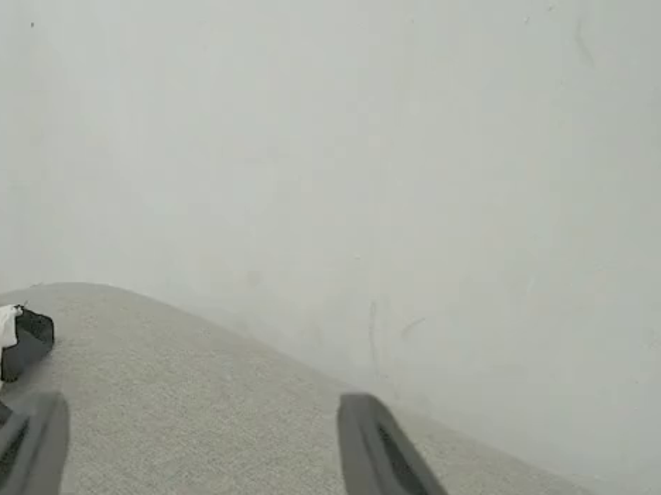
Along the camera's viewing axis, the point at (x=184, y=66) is 0.709 meters out.
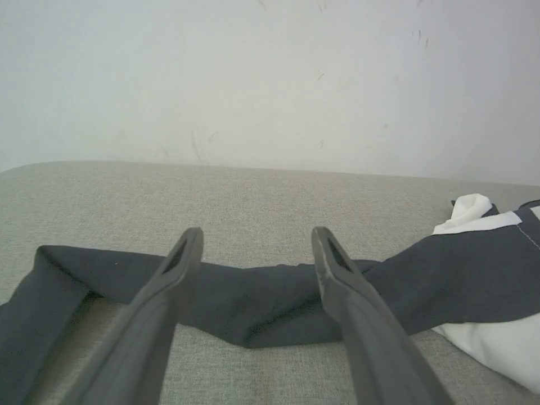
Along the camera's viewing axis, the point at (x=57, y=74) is 0.483 meters out.
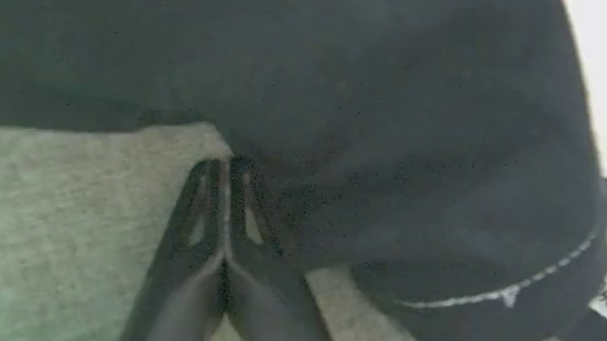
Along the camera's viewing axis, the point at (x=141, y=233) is 0.095 meters out.
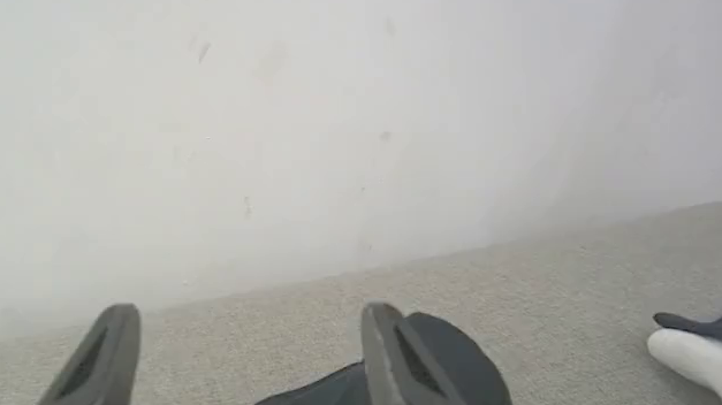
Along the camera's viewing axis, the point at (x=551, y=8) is 0.518 meters out.
